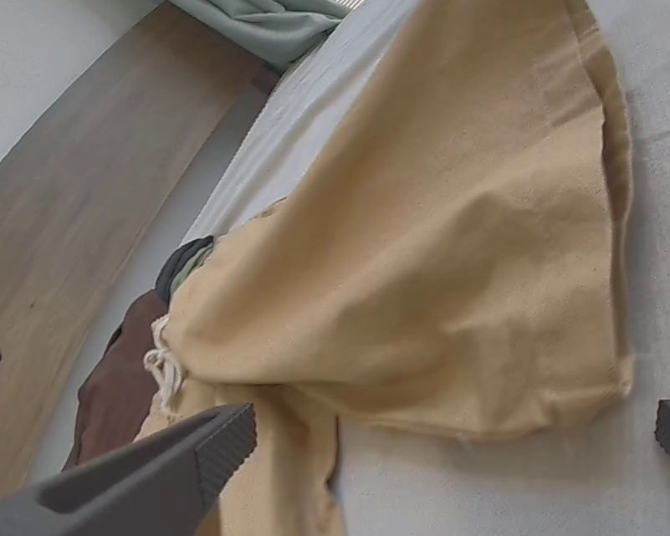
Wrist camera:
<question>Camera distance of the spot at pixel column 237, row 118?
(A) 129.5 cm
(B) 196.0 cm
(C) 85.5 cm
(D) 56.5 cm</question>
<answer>A</answer>
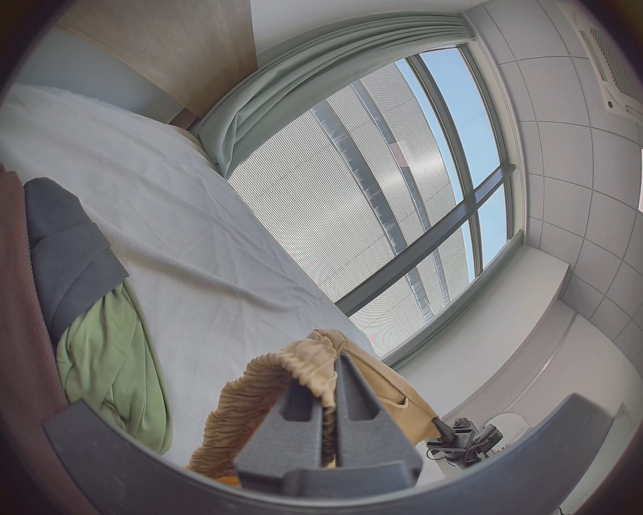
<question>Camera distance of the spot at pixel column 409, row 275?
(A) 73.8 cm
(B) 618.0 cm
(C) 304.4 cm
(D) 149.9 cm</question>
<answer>D</answer>
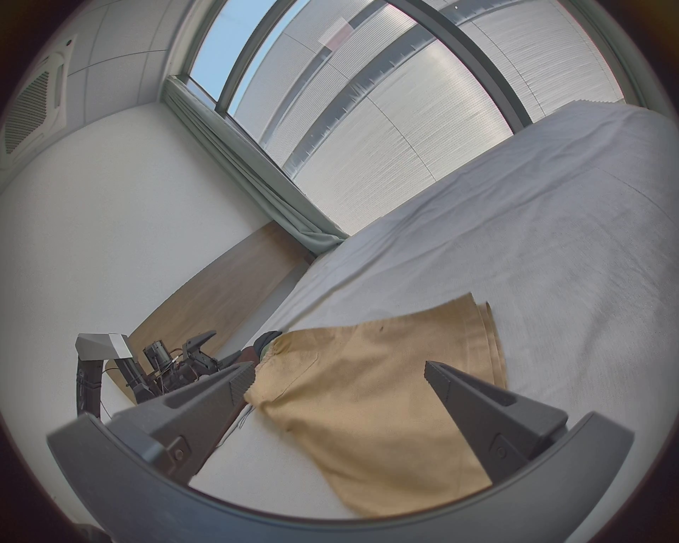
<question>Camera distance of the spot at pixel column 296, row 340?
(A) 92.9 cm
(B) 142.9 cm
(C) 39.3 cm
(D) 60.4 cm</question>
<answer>C</answer>
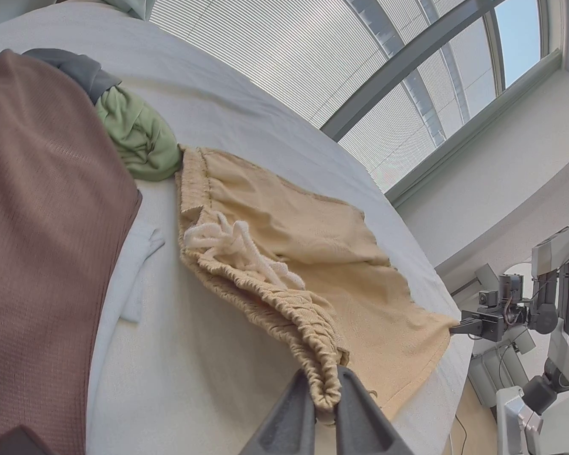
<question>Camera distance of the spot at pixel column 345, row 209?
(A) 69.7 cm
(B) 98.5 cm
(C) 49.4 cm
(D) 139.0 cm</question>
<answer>C</answer>
